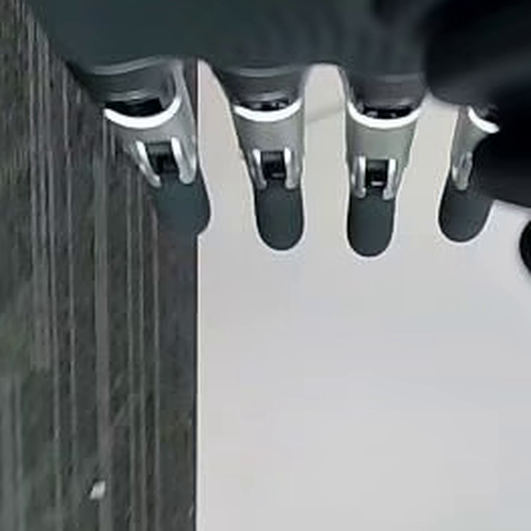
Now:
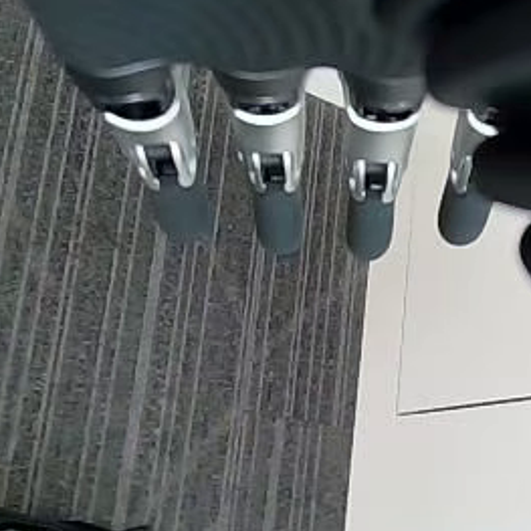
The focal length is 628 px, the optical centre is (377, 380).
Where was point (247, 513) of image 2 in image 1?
[70, 272]
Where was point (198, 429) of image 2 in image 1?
out of view
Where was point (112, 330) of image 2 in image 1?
out of view
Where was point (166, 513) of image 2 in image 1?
out of view
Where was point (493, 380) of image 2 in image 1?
hidden
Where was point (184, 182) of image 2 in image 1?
on the gripper
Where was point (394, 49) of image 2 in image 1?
on the gripper
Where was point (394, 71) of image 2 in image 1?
on the gripper
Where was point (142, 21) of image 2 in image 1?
on the gripper
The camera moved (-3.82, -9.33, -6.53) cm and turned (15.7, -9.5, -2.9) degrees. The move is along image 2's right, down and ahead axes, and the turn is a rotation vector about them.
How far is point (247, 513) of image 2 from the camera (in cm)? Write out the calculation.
Match in image 1: (70, 272)
Lens distortion: small
Without the rotation = (70, 272) rotated by (-15.7, 9.5, 2.9) degrees = (195, 435)
Parallax in y = 435 - 513 = -78 px
Pixels from centre = 435 - 380 = 55 px
Depth = (focal length * move down - pixels from centre * move ahead) / parallax = (628 * (-9.33) - 55 * (-6.53)) / (-78) = (-5859.24 - (-359.15)) / (-78) = -5500.09 / (-78) = 70.5 cm
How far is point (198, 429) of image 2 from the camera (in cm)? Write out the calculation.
Match in image 1: out of view, so can't triangulate
Depth: about 70.2 cm
